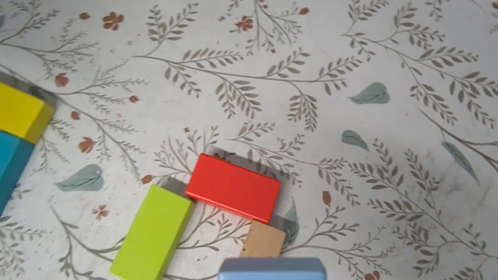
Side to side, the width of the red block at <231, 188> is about 2.9 cm.
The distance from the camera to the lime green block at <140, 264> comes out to 20.5 cm.
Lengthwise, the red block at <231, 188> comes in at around 5.9 cm.
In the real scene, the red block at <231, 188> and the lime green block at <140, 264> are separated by 7.4 cm, point to point.
